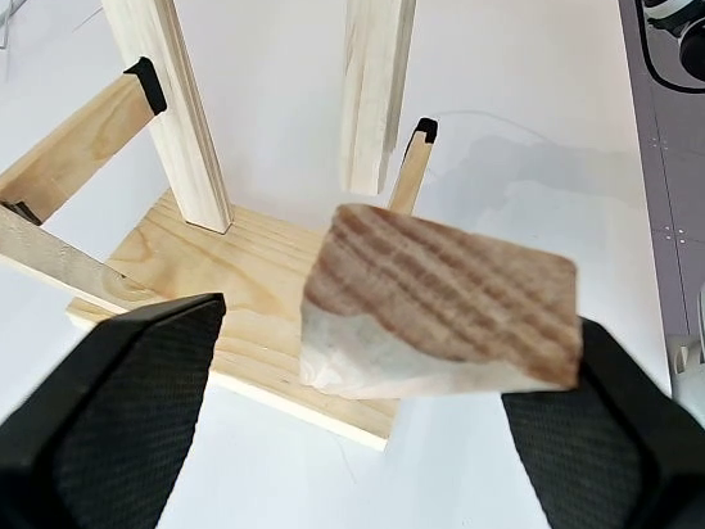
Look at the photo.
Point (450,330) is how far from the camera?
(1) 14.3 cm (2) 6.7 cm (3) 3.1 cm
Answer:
(2) 6.7 cm
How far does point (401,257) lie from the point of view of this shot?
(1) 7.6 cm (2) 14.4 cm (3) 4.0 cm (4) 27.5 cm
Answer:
(1) 7.6 cm
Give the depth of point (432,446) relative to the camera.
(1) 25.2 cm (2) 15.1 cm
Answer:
(1) 25.2 cm
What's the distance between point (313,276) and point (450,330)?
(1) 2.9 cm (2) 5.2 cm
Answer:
(1) 2.9 cm
